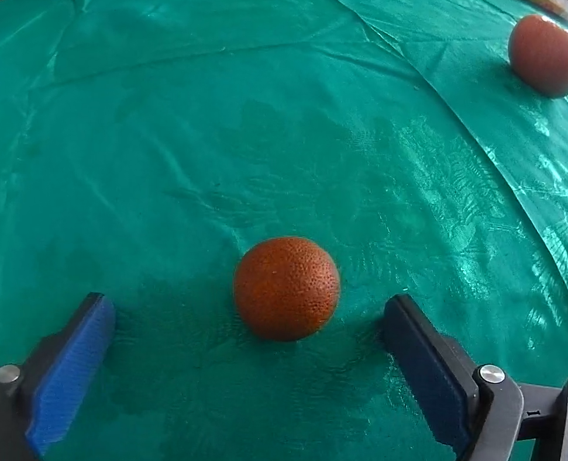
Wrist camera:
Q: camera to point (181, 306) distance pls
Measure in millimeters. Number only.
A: 116
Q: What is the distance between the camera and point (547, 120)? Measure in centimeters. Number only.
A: 19.6
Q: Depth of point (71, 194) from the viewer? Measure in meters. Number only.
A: 0.135
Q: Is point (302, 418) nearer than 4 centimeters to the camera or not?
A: no
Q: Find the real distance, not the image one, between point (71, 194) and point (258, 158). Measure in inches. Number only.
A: 3.3
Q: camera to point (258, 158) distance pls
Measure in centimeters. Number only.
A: 15.3
